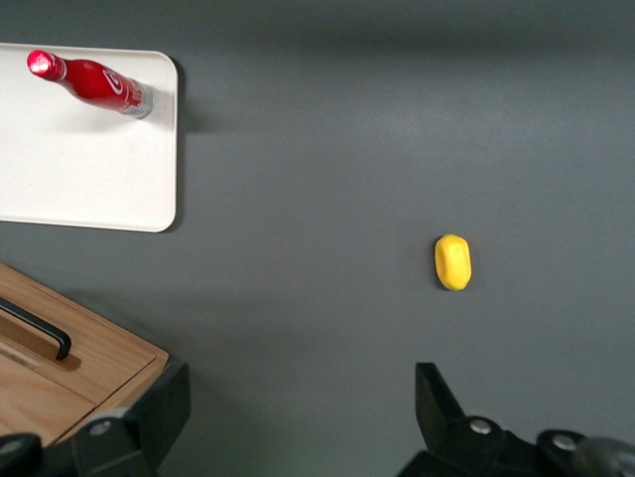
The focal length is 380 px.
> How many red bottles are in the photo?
There is one red bottle.
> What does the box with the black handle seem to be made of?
It seems to be made of wood.
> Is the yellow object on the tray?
No, it isn't.
> Give me the depth of the tray near [89, 169]. Give it in m.
approx. 0.586 m
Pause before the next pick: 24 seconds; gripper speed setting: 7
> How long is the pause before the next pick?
24 seconds
